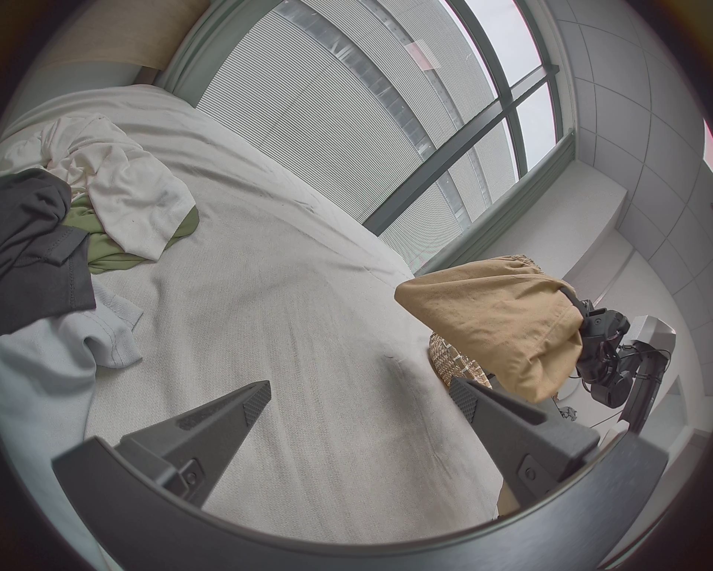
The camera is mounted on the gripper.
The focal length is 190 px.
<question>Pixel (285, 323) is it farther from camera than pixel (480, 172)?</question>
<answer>nope</answer>
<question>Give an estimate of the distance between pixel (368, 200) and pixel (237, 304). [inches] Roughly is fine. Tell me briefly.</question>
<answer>Measured in 3D, the distance from pixel (368, 200) to pixel (237, 304) is 52 inches.</answer>
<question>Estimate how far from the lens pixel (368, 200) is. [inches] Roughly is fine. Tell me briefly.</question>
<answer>In camera coordinates, pixel (368, 200) has a depth of 52 inches.</answer>
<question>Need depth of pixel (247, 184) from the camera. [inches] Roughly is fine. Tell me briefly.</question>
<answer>From the viewpoint of this photo, pixel (247, 184) is 15 inches away.</answer>
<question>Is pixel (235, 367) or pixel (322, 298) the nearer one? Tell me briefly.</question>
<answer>Of the two, pixel (235, 367) and pixel (322, 298), the one nearest the camera is pixel (235, 367).</answer>
